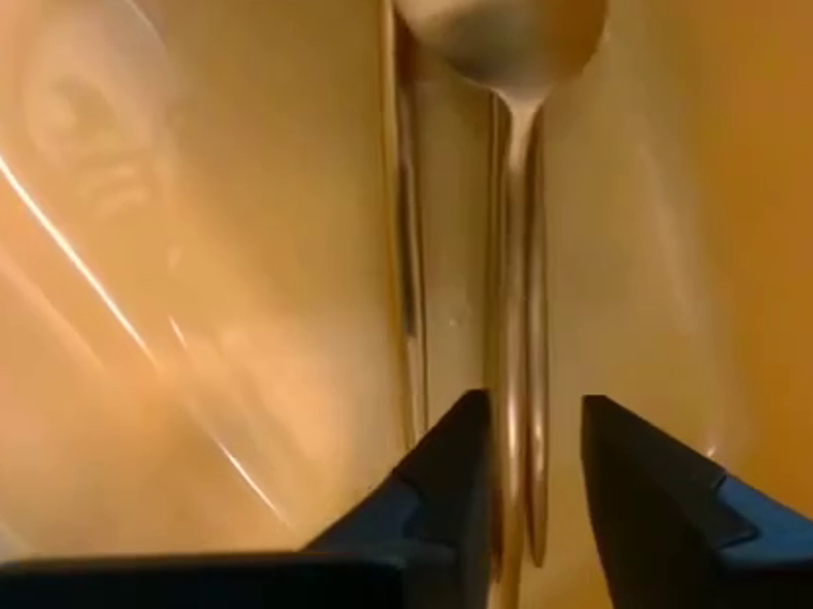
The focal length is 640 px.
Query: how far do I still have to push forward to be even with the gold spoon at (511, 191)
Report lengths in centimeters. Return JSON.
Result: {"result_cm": 2.7}
